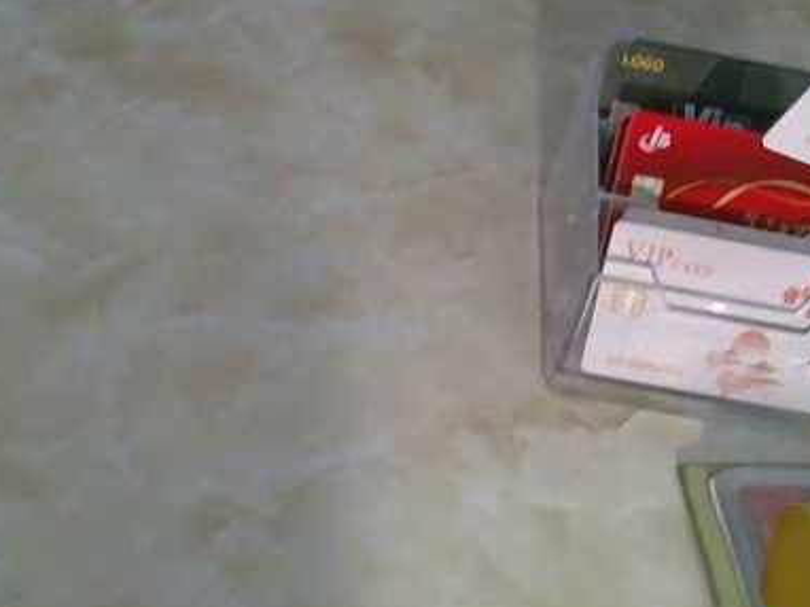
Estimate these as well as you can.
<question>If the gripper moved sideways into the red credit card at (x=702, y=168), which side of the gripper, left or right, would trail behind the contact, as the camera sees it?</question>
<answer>left</answer>
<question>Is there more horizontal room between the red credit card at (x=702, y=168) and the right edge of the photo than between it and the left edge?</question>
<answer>no</answer>
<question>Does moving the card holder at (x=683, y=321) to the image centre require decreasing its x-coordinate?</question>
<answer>yes</answer>
